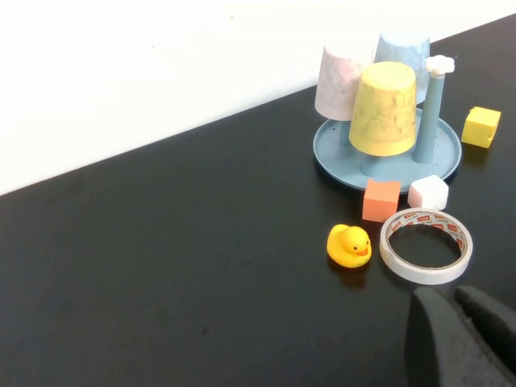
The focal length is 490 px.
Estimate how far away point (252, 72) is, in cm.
79.9
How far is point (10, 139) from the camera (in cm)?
67.0
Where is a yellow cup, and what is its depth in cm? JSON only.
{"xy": [382, 131], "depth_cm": 59.4}
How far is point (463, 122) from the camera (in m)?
0.750
